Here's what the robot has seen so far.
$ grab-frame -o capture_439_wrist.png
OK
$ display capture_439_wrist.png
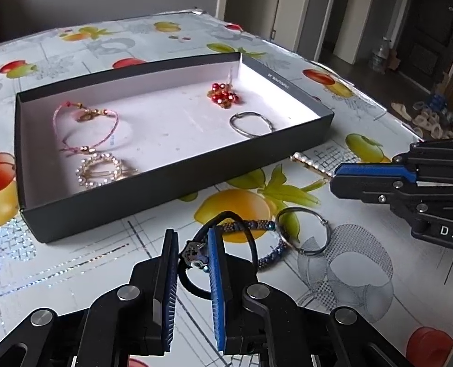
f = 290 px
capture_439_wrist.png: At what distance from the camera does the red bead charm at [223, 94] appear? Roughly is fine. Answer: Around 32 cm
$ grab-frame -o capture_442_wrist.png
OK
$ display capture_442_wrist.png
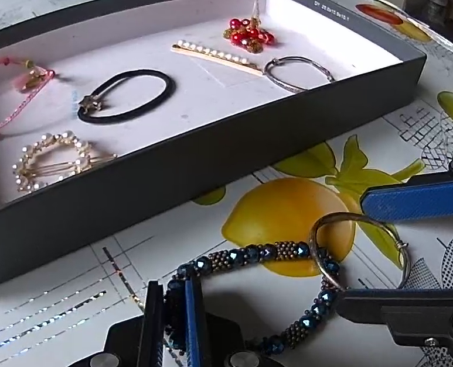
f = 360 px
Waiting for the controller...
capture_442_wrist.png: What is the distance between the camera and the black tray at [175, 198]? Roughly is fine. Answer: Around 15 cm
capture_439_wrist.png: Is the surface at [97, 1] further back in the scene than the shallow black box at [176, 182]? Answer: Yep
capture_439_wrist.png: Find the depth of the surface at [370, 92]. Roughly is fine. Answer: Around 245 cm
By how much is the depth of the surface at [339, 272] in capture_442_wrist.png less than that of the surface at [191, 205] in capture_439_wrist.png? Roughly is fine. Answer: 8 cm
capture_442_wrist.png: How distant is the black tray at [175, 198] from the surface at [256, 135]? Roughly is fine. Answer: Around 4 cm
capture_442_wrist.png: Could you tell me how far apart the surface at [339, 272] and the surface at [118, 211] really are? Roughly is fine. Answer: Around 9 cm
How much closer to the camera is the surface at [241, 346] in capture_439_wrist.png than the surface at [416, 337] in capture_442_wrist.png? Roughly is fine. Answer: 3 cm
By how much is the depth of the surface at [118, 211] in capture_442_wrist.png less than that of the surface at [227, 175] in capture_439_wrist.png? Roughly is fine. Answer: 11 cm
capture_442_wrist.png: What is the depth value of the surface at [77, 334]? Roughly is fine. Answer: Around 11 cm
